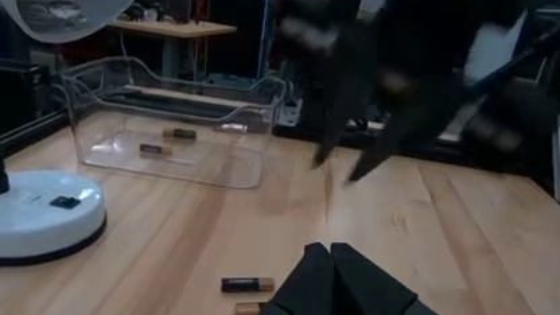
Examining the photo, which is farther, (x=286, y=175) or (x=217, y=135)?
(x=286, y=175)

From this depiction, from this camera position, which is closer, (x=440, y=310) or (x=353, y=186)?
(x=440, y=310)

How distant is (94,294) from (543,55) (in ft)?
2.252

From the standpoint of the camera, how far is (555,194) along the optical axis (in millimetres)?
637

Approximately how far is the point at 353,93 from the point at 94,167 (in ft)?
1.246

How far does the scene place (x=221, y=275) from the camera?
0.368 metres

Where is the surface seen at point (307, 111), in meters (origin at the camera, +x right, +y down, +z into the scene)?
(0.046, -0.077, 0.742)

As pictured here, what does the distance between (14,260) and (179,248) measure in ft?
0.434

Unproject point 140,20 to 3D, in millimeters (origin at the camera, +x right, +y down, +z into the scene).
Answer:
(-862, -842, 2763)

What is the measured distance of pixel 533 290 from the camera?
0.406 metres

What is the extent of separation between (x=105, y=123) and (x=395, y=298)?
515mm

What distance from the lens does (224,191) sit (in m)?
0.519

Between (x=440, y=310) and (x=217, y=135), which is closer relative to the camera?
(x=440, y=310)

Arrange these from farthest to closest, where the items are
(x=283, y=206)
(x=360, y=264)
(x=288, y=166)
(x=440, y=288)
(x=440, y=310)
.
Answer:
(x=288, y=166) > (x=283, y=206) > (x=440, y=288) > (x=440, y=310) > (x=360, y=264)

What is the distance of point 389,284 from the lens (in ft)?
0.259

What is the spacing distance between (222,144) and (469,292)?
311 mm

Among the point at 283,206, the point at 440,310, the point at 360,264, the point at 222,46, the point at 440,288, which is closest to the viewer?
the point at 360,264

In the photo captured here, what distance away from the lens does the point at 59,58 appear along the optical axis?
3.311 meters

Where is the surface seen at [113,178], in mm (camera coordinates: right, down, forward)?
(-197, 25, 517)

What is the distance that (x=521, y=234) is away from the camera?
1.678 ft

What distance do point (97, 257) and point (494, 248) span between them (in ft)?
1.343

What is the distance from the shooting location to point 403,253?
0.437m

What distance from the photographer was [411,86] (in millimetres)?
272
